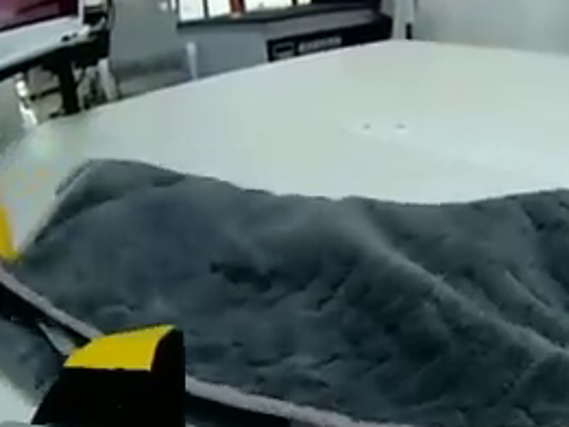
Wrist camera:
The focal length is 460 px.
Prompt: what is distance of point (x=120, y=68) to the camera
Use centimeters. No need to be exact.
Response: 254 cm

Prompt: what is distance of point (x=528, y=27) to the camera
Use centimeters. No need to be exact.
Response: 216 cm

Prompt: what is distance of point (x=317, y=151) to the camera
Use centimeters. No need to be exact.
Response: 43 cm

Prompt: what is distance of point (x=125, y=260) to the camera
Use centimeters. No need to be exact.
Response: 24 cm

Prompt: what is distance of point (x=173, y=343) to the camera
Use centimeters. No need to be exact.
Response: 11 cm

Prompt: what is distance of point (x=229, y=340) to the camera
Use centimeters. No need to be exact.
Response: 19 cm

